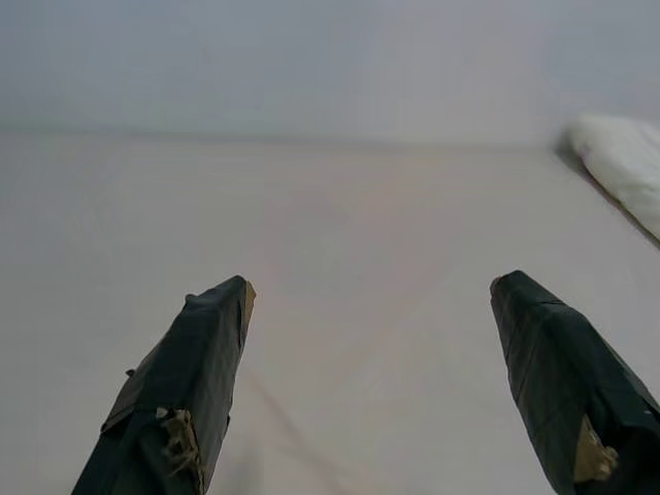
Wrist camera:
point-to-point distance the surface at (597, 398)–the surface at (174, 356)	68 mm
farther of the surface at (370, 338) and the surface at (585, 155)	the surface at (585, 155)
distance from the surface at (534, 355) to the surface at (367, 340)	372 mm
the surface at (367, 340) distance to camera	444 mm
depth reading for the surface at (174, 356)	70 mm
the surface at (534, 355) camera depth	82 mm
